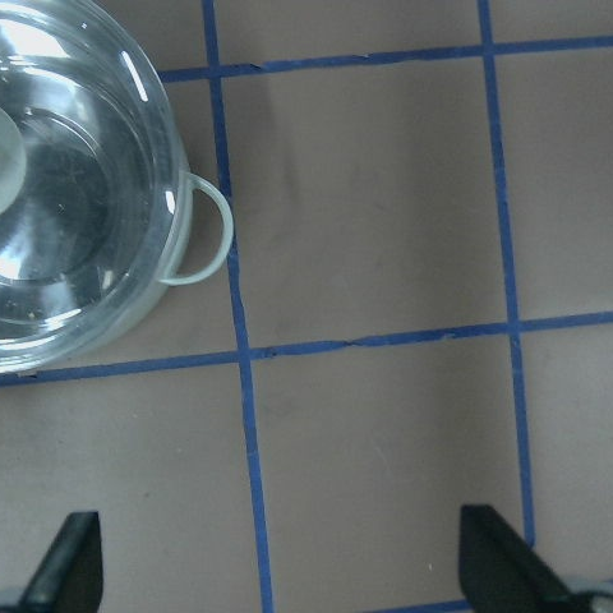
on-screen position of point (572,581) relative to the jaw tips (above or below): below
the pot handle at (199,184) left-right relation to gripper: left
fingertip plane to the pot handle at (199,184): 230 millimetres
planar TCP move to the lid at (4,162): left 132 millimetres / up 116 millimetres
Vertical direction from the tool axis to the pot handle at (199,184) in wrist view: up
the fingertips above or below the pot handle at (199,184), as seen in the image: below
